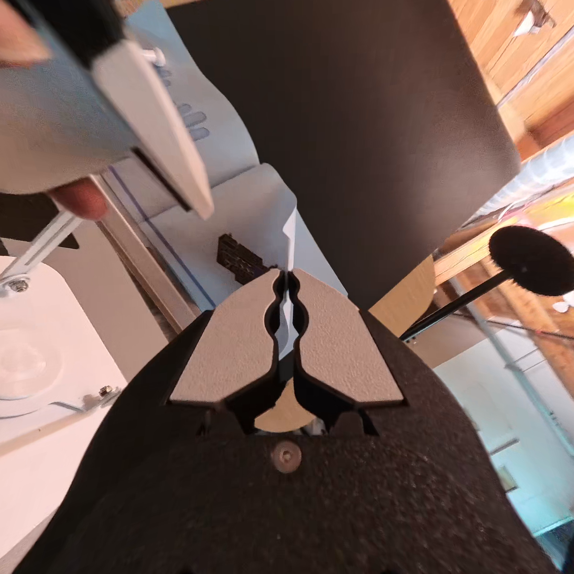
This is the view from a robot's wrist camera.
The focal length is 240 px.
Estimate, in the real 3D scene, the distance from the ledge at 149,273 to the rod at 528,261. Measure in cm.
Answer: Best guess: 158.7 cm.
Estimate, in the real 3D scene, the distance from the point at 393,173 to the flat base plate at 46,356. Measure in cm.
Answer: Best guess: 36.8 cm.
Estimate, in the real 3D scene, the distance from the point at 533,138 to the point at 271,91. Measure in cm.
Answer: Best guess: 339.8 cm.
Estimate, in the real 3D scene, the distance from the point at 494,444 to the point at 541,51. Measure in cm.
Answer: Best guess: 515.2 cm.
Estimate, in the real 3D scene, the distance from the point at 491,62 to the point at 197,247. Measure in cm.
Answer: Best guess: 351.6 cm.
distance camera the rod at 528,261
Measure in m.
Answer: 1.143 m.
